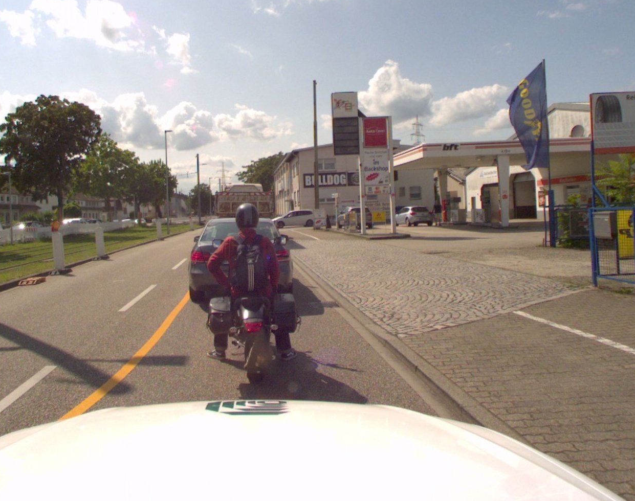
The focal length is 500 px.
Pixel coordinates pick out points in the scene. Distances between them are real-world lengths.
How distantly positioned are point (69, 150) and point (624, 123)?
37.9 metres

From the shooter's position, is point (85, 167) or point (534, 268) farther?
point (85, 167)

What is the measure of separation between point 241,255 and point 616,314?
16.2 ft

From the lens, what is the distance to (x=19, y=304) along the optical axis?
8808 mm

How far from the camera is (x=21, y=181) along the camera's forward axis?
114 feet

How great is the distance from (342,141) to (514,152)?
1071 centimetres

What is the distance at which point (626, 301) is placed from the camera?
7.79m

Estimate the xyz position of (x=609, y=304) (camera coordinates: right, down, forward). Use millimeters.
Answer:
(3843, 687, 7548)

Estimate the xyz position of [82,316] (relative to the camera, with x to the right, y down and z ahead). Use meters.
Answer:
(-3.70, 1.02, 7.35)

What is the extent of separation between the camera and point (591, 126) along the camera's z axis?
892 cm

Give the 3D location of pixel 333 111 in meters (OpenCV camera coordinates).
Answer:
(0.64, -7.08, 25.37)

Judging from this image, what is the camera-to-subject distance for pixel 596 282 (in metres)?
9.16

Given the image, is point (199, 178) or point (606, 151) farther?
point (199, 178)

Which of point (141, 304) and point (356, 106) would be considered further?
point (356, 106)

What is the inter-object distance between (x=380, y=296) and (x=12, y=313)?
6.33 metres

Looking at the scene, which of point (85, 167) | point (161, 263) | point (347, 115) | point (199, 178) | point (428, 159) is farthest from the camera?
point (199, 178)

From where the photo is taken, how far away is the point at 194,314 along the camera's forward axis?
757 centimetres

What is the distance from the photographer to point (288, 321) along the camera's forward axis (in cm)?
446

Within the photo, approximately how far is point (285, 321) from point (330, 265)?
9.49 metres

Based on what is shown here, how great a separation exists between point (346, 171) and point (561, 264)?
1523 inches

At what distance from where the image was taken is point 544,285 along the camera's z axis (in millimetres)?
9427

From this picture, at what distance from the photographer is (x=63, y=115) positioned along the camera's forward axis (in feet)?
118

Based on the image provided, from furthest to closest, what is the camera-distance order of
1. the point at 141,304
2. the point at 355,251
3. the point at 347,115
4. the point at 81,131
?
the point at 81,131 → the point at 347,115 → the point at 355,251 → the point at 141,304
